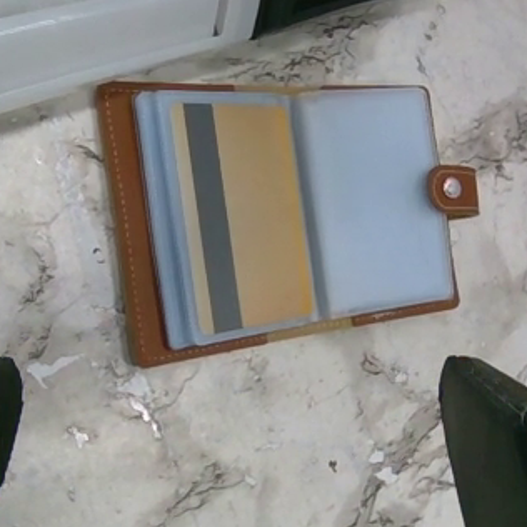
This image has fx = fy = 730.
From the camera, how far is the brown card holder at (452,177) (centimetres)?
31.8
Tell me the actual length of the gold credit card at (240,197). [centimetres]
8.6
